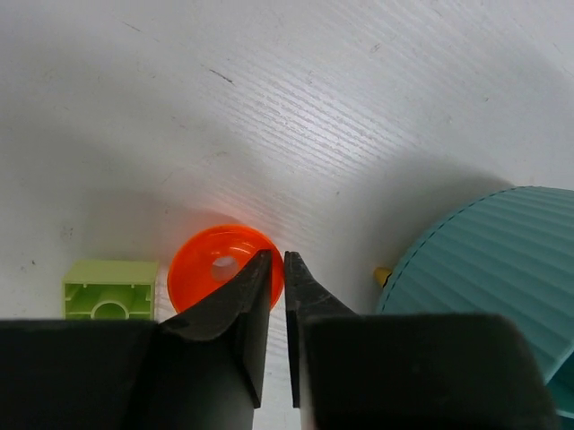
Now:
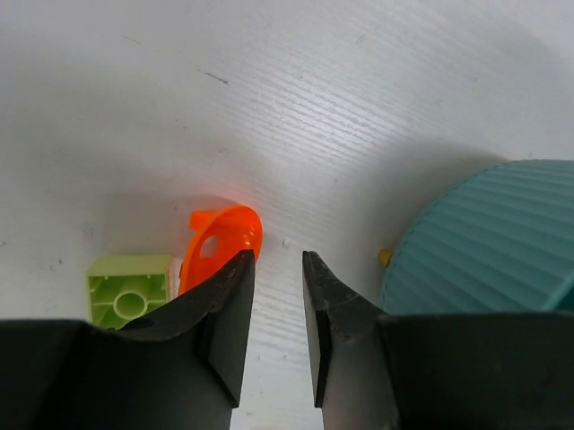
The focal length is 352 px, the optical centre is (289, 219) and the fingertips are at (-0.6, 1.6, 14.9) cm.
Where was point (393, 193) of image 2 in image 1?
[394, 210]
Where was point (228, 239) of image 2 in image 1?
[220, 249]
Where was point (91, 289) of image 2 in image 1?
[67, 298]
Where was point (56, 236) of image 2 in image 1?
[30, 234]
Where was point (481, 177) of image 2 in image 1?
[486, 202]
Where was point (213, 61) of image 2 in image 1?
[218, 57]
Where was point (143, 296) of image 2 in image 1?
[124, 307]
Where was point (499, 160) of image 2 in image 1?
[505, 185]
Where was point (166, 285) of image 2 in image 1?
[151, 296]
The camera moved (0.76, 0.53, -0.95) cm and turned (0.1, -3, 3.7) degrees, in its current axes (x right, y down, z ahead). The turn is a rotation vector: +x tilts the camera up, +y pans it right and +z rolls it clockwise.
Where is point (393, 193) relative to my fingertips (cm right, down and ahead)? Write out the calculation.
Same point in image 1: (394, 210)
Lens distortion: small
Without the rotation = (394, 210) rotated by (-0.1, 3, -3.7) degrees = (414, 203)
Shift in x = 414 - 393 = 21 px
Pixels from centre = 414 - 289 = 125 px
Depth = (focal length * move right - pixels from centre * move ahead) / shift = (352 * 0.76 - 125 * (-0.95)) / 21 = (267.52 - (-118.75)) / 21 = 386.27 / 21 = 18.4 cm
Right of the camera = (x - centre x) * depth / focal length = (393 - 289) * 18.4 / 352 = 5.4 cm
Down from the camera = (y - centre y) * depth / focal length = (193 - 219) * 18.4 / 352 = -1.4 cm
Offset = (right, down, depth) - fingertips = (5.4, -1.4, 18.4) - (-0.6, 1.6, 14.9) = (6.0, -3.0, 3.5) cm
Between the fingers? no
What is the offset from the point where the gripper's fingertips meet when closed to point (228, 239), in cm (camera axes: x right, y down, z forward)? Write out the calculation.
Same point in image 1: (220, 249)
Lens distortion: small
Without the rotation = (220, 249) rotated by (-0.1, 3, -3.7) degrees = (241, 253)
Shift in y = 253 - 239 = 14 px
Pixels from centre = 253 - 219 = 34 px
Depth = (focal length * move down - pixels from centre * move ahead) / shift = (352 * 0.53 - 34 * (-0.95)) / 14 = (186.56 - (-32.3)) / 14 = 218.86 / 14 = 15.6 cm
Right of the camera = (x - centre x) * depth / focal length = (228 - 289) * 15.6 / 352 = -2.7 cm
Down from the camera = (y - centre y) * depth / focal length = (239 - 219) * 15.6 / 352 = 0.9 cm
Offset = (right, down, depth) - fingertips = (-2.7, 0.9, 15.6) - (-0.6, 1.6, 14.9) = (-2.1, -0.7, 0.7) cm
Between the fingers? maybe
